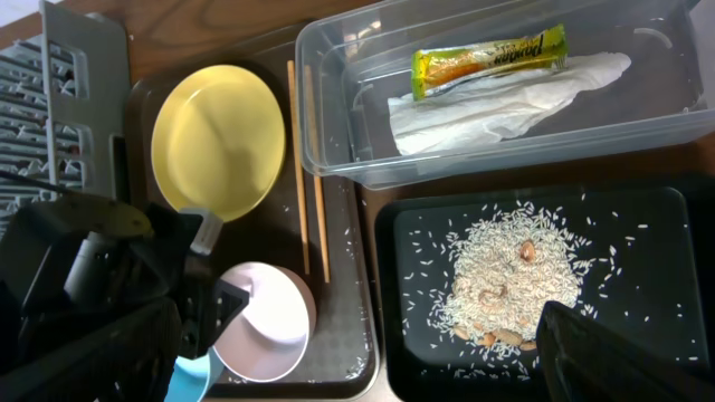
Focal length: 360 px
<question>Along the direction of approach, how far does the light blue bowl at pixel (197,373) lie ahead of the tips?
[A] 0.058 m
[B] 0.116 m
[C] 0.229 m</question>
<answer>C</answer>
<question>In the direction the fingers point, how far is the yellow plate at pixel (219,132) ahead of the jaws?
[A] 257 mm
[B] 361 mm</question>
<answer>B</answer>
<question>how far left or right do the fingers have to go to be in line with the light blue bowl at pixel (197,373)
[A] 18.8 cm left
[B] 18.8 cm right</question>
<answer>A</answer>
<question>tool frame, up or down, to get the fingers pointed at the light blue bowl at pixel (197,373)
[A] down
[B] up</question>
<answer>A</answer>
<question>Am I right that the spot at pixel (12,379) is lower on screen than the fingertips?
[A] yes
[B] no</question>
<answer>A</answer>
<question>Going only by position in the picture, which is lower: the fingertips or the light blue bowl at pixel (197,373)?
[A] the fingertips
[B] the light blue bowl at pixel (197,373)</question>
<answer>B</answer>
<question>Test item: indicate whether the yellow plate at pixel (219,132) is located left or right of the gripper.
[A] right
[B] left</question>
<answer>B</answer>
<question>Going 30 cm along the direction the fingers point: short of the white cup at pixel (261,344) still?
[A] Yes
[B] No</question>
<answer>B</answer>
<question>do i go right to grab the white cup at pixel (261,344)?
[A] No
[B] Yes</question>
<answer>A</answer>
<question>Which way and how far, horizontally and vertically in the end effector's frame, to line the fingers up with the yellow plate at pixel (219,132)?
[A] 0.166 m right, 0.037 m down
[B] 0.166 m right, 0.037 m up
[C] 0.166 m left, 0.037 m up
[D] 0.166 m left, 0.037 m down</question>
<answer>D</answer>
